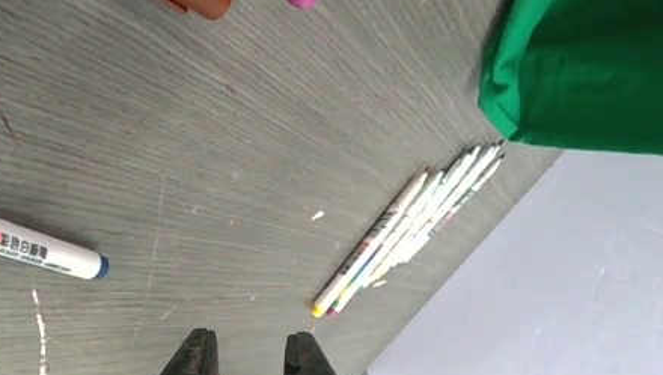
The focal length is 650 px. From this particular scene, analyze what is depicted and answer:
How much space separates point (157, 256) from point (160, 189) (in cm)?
4.1

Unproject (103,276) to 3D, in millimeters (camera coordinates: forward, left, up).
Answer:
(246, 90, -35)

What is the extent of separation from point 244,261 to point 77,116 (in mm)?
167

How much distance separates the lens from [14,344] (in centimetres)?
22.8

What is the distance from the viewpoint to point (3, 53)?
0.152 metres

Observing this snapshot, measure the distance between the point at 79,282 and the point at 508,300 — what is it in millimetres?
691

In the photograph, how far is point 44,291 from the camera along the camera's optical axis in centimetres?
22.2

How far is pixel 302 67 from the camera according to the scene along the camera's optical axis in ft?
0.848

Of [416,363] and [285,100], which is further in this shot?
[416,363]

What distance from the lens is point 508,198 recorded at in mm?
774

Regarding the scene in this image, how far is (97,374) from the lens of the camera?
11.54 inches

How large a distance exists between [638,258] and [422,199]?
17.50 inches

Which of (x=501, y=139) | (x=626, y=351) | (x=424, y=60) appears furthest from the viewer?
(x=626, y=351)

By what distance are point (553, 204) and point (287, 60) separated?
0.660 m

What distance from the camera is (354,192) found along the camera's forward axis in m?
0.391

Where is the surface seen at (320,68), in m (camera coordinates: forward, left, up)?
(0.269, 0.006, 0.047)

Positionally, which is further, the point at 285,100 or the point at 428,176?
the point at 428,176

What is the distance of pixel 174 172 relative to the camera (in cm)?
23.8

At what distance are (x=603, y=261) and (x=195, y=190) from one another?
0.677 metres

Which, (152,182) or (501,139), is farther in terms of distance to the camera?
(501,139)

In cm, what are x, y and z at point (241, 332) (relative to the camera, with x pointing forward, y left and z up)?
(40.6, 5.8, -9.2)

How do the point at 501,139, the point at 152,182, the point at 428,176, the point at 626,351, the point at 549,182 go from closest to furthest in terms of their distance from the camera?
the point at 152,182 < the point at 428,176 < the point at 501,139 < the point at 626,351 < the point at 549,182

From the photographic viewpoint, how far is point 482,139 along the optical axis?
1.700 ft
